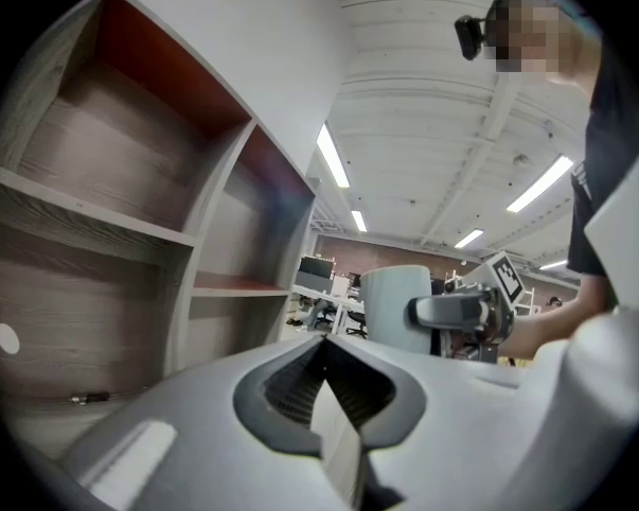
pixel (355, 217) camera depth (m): 3.658
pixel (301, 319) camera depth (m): 2.990
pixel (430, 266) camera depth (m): 4.194
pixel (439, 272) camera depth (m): 4.082
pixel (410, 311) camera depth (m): 0.121
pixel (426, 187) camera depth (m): 2.331
